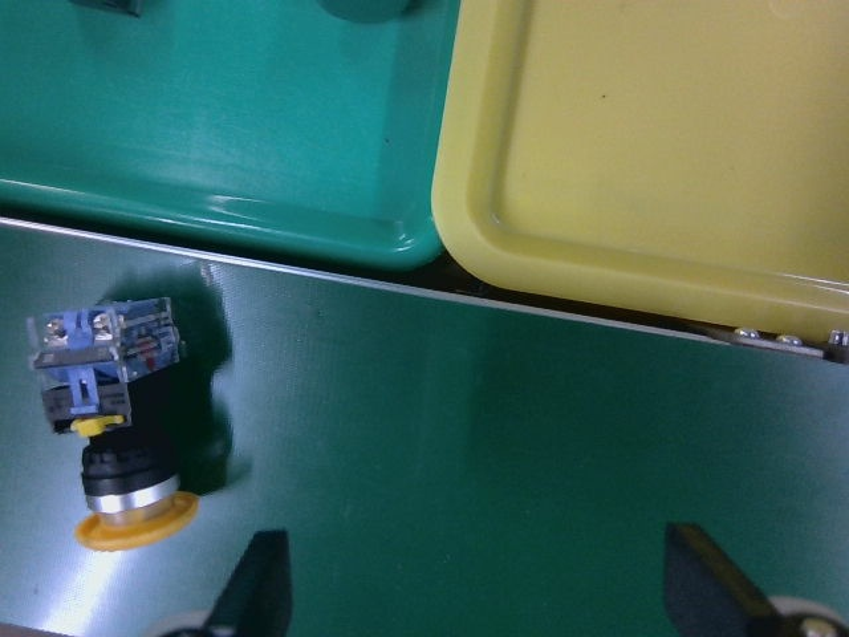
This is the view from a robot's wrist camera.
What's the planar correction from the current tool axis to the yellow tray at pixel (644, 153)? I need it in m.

The gripper should go 0.080 metres right and 0.116 metres up.

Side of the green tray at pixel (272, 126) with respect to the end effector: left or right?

The answer is left.

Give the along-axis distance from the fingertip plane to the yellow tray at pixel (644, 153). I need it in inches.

Estimated 4.6 inches.

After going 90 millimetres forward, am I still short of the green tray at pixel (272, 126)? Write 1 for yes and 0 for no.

1

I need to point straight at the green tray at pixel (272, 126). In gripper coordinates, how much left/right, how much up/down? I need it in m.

The in-plane displacement from the gripper axis to the green tray at pixel (272, 126) amounts to 0.080 metres left and 0.129 metres up.

